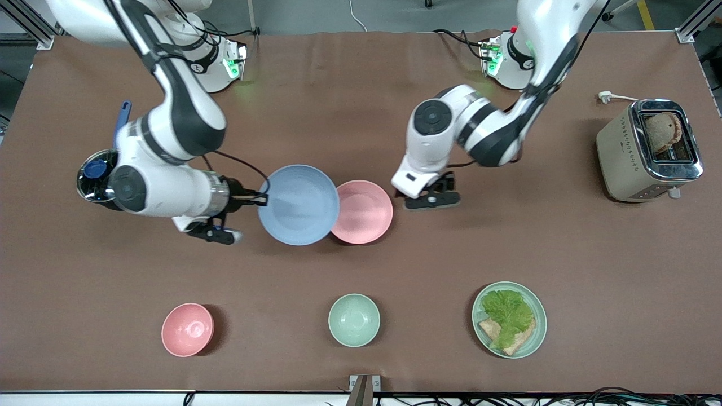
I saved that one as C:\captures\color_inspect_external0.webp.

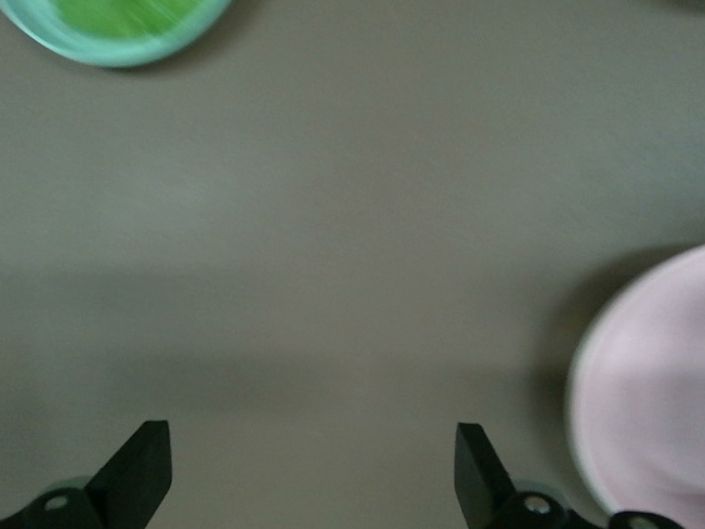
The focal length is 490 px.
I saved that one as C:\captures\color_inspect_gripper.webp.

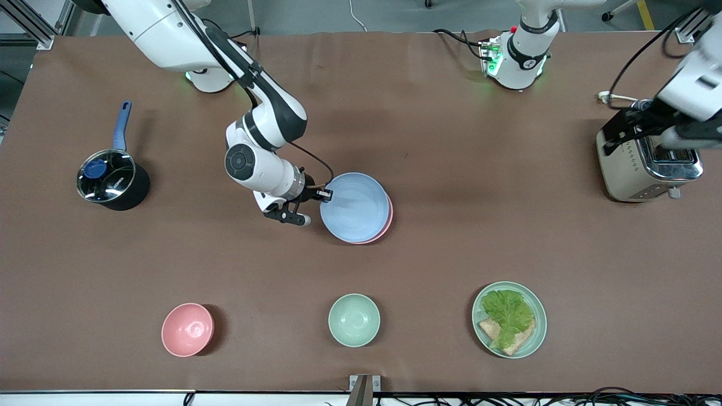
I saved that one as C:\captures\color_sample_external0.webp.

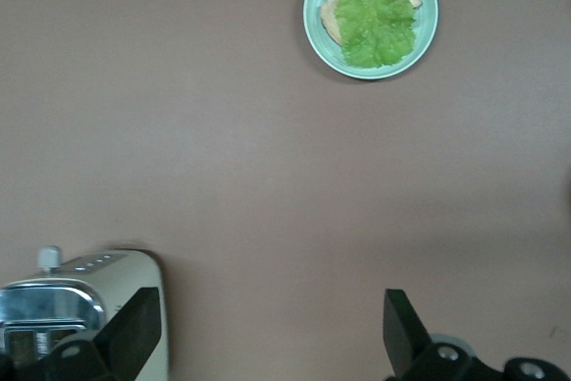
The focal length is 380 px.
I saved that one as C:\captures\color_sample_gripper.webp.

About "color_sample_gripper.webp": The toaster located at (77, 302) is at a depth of 43cm.
